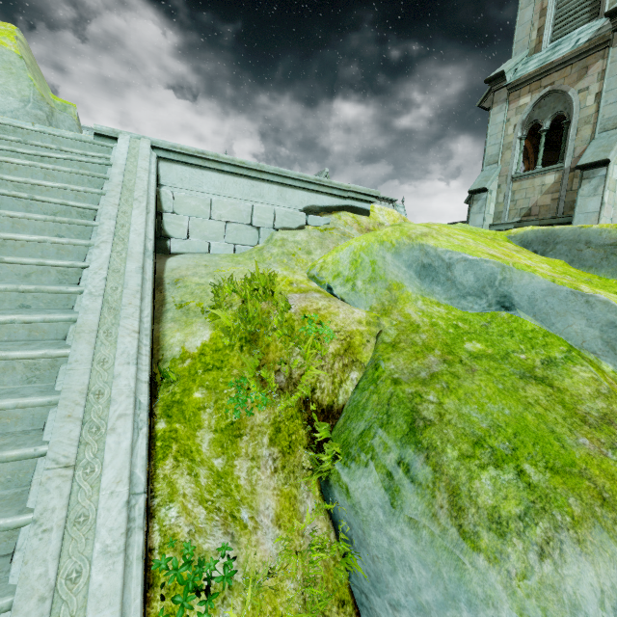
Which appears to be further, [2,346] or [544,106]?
[544,106]

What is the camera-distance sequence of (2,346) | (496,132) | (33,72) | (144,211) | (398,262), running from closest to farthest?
(2,346), (144,211), (398,262), (33,72), (496,132)

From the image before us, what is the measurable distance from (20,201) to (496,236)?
30.1 ft

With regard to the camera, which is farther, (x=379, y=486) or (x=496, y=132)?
(x=496, y=132)

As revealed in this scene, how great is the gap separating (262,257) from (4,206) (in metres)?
3.57

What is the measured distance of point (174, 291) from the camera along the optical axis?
4.53 meters

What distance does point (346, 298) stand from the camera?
16.1ft

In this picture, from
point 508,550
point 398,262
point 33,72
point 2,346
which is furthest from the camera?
point 33,72

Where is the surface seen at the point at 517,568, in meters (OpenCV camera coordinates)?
(1.53, 1.91, 2.27)

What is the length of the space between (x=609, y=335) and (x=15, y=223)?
7.47m

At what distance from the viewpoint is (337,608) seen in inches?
112

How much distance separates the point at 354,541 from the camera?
9.77 ft

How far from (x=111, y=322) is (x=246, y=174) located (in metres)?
4.74

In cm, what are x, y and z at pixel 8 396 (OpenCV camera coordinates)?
(-224, 66, 230)

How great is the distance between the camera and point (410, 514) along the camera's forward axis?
8.91ft

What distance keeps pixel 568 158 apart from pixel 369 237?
1122 centimetres

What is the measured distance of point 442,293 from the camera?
520cm

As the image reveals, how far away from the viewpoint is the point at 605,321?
161 inches

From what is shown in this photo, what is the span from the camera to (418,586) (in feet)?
8.33

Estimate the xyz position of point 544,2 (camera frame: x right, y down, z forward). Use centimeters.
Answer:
(994, -1291, 1302)

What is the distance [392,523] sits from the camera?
278 cm

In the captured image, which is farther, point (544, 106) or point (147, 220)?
point (544, 106)

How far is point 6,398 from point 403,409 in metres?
3.37
